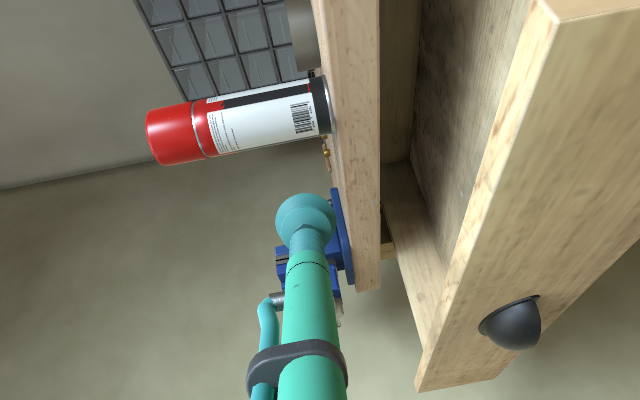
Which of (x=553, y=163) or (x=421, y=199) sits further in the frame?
(x=421, y=199)

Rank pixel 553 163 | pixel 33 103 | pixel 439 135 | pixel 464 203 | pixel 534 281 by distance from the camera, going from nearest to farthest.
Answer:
pixel 553 163 < pixel 534 281 < pixel 464 203 < pixel 439 135 < pixel 33 103

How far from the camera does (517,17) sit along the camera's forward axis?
1.162 ft

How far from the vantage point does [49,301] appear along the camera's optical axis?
3.654ft

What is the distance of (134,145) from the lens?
1289 millimetres

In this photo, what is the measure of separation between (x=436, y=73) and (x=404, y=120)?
18.8 cm

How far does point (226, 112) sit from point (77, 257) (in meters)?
0.960

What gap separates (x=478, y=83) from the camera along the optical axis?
1.505ft

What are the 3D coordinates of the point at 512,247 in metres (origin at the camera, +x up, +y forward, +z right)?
(-0.029, 0.263, 0.118)

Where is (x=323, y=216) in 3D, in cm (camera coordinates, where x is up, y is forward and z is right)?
(-0.8, 21.5, 0.2)

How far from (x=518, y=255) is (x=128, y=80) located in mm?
1089

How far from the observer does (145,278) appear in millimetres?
1118

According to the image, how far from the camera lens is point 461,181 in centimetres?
57.7

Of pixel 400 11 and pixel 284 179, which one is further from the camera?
pixel 284 179

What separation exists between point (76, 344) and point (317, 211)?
1.071 metres

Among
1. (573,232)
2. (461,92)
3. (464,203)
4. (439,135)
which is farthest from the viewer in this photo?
(439,135)

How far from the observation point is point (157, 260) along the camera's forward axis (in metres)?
1.144

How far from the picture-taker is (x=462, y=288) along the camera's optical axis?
0.308 metres

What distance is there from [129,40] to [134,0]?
0.867 feet

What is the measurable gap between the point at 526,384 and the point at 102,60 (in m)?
1.204

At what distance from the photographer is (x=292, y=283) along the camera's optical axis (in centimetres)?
15.4

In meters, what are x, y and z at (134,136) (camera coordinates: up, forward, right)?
(0.187, 1.260, -0.545)

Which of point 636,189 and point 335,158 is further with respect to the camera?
point 335,158
